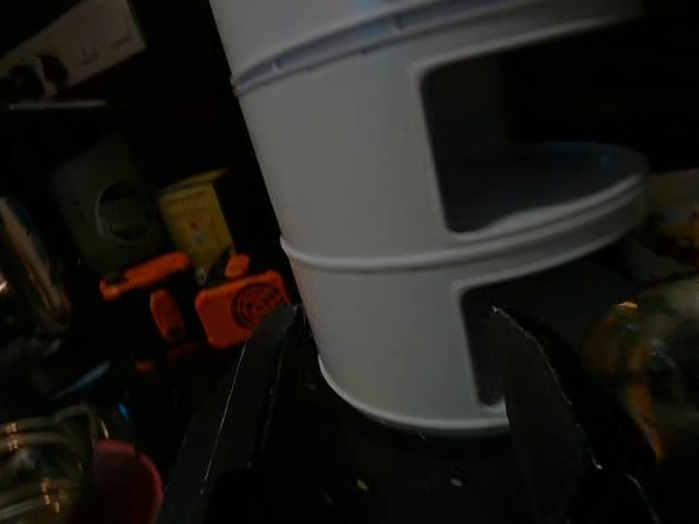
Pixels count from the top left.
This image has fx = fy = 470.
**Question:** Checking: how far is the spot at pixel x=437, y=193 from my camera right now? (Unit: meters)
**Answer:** 0.213

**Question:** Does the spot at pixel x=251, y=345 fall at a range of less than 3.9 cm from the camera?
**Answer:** No.

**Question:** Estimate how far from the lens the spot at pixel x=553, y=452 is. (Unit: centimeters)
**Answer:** 7.5

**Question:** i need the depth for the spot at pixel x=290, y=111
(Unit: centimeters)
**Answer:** 22.1

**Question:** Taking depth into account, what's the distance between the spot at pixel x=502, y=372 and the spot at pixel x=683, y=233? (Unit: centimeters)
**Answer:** 27.0

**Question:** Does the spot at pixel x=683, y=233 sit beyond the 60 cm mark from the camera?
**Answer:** No.

